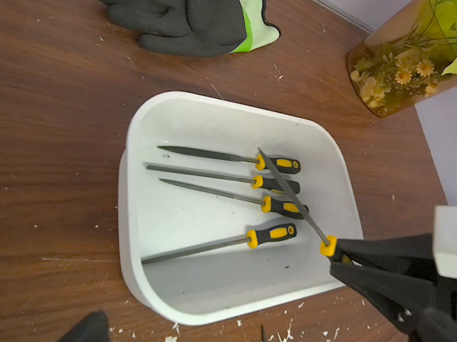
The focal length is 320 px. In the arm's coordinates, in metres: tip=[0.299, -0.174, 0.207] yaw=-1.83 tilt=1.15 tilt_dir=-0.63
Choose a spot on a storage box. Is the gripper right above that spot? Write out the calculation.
Storage box: pixel (127, 213)
Going straight down, the gripper lands at: (89, 333)
Error right in the picture ≈ -0.010 m, after correcting for the viewing angle (in raw pixels, the point is right of the landing spot)
Error up in the picture ≈ 0.061 m
Picture right, in the arm's axes = (cos(yaw), sin(yaw)) = (cos(-1.83), sin(-1.83)) = (-0.256, -0.967)
Picture up, in the arm's axes = (-sin(yaw), cos(yaw)) = (0.967, -0.256)
Move = error right * picture right + error up * picture up = -0.010 * (-0.256, -0.967) + 0.061 * (0.967, -0.256) = (0.062, -0.006) m
New position = tip + move = (0.299, -0.174) + (0.062, -0.006) = (0.361, -0.180) m
Length of the move = sqrt(0.062^2 + (-0.006)^2) = 0.062 m
Lined up (within 0.02 m)? 0.062 >= 0.02, so no
